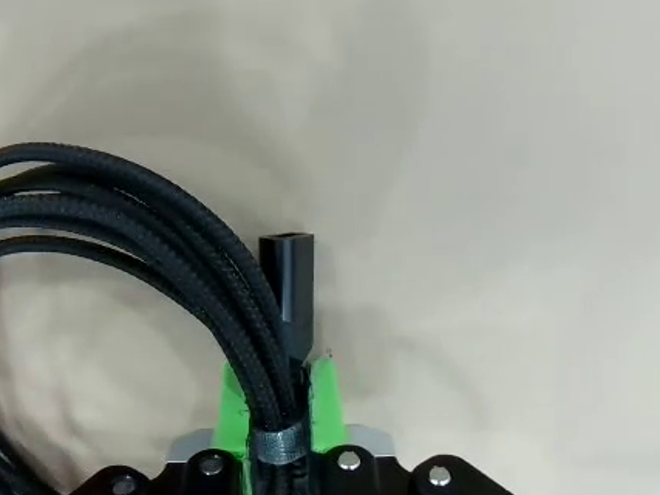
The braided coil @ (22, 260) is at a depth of 149mm.
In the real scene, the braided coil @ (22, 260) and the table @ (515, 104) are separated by 149mm, point to point.
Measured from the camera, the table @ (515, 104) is 146mm away.
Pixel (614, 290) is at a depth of 163mm.
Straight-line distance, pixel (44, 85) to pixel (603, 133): 160mm.
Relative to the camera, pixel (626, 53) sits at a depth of 144mm.
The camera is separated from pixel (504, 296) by 161mm.
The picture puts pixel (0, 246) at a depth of 136mm.
